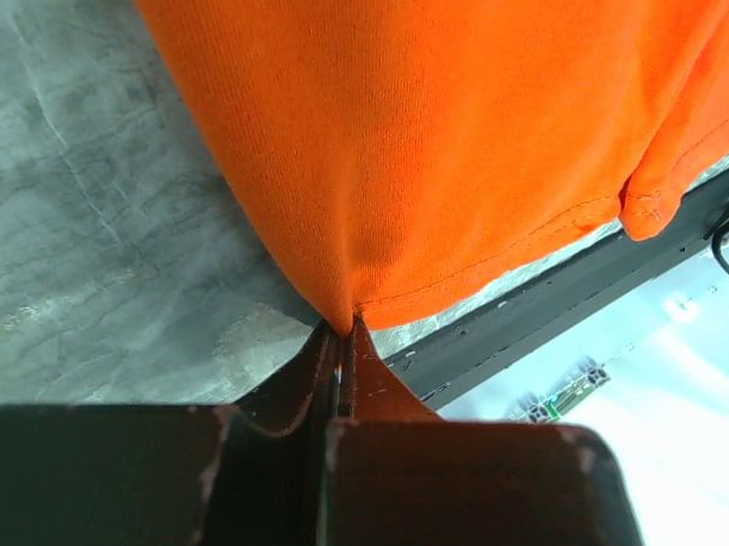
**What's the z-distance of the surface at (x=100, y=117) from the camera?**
About 6.7 cm

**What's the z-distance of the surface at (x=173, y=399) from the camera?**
About 13.9 cm

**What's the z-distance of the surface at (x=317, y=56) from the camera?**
About 7.7 cm

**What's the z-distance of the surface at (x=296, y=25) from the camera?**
About 7.1 cm

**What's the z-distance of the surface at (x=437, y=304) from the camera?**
About 17.0 cm

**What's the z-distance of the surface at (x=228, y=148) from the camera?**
About 8.0 cm

